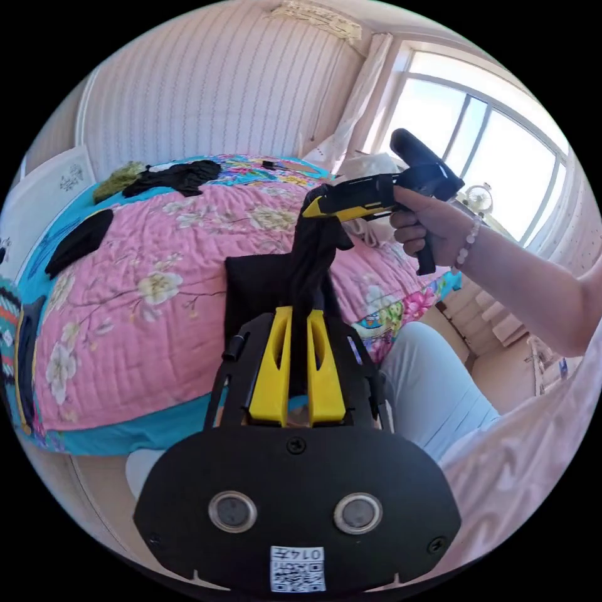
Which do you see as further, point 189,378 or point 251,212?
point 251,212

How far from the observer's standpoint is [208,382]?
0.227m

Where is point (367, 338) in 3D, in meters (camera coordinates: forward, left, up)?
(0.389, -0.144, -0.073)

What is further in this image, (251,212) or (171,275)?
(251,212)

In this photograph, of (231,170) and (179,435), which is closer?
(179,435)

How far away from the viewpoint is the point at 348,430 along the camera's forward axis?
49 mm

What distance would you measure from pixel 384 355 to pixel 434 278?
403 millimetres

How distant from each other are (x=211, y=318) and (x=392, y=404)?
0.407m

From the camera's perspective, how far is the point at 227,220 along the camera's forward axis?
492 millimetres

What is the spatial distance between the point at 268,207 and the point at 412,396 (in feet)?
2.348

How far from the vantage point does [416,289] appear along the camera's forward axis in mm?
501

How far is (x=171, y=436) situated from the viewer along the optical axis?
174 millimetres

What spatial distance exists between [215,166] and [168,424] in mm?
1234

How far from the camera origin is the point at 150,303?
0.831 ft

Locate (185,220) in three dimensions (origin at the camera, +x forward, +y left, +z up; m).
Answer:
(0.435, 0.369, 0.268)

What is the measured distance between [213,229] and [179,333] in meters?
0.336

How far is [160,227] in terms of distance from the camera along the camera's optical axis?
0.388m

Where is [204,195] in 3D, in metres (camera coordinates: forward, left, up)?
(0.552, 0.401, 0.442)

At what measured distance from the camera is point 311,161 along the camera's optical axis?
158.0 cm

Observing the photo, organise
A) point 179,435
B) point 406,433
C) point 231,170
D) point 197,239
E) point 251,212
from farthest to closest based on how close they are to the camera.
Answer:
1. point 231,170
2. point 251,212
3. point 197,239
4. point 406,433
5. point 179,435

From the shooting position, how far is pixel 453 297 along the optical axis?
1368 millimetres

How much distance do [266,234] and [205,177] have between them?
691mm

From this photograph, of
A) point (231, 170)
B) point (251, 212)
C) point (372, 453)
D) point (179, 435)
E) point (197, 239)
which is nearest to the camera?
point (372, 453)
